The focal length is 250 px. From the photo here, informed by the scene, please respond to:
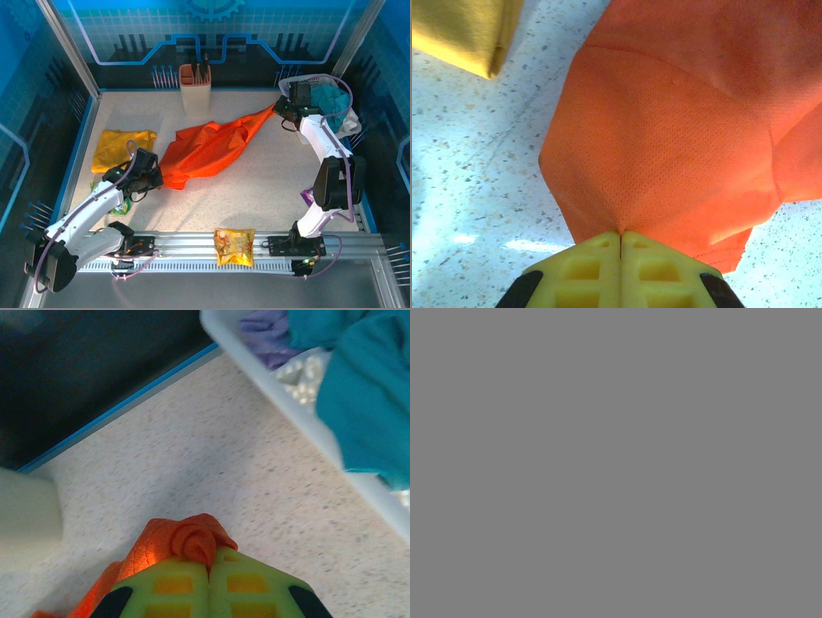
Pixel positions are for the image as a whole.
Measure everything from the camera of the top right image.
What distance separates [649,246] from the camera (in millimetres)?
77

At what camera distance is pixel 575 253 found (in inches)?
2.87

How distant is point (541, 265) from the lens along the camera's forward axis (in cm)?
6.6

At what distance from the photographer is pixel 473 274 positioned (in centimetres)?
16.6

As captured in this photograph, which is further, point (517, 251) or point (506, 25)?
point (517, 251)

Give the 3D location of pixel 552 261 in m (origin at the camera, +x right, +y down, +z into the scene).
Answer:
(-0.018, 0.030, 0.068)

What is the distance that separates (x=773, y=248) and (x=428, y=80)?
30.7cm

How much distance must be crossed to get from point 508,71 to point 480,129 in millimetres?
42

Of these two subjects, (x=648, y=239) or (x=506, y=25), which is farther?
(x=506, y=25)

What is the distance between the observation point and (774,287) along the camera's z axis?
0.781 ft

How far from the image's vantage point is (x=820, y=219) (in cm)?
24.8

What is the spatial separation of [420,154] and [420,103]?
0.103ft

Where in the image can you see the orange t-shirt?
(681, 128)

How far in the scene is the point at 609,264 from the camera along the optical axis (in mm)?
67

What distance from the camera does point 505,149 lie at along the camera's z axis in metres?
0.17

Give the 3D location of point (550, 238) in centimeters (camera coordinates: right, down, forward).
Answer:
(-4.7, 6.1, 17.8)

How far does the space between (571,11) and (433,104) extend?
0.353 feet

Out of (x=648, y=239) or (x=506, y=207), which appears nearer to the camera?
(x=648, y=239)
